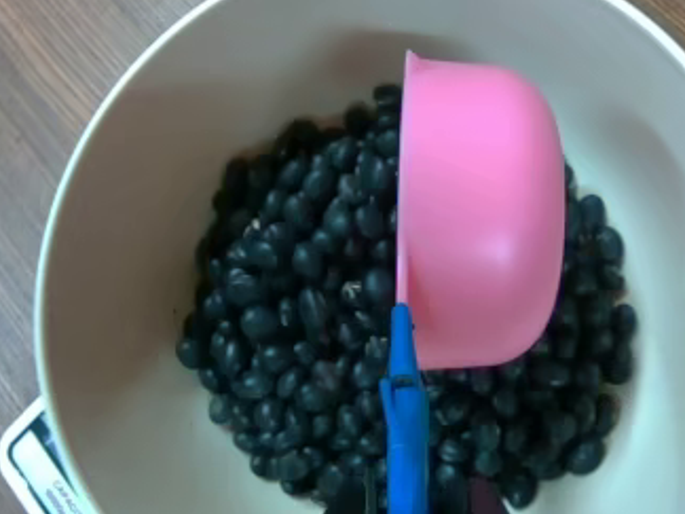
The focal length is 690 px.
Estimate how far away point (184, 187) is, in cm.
19.6
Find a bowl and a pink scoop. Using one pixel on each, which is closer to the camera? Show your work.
Bowl: pixel (282, 51), depth ≈ 18.9 cm
Pink scoop: pixel (483, 166), depth ≈ 13.7 cm
Comparison: 13.7 < 18.9
Closer: pink scoop
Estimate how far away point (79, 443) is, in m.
0.156
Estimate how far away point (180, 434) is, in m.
0.185
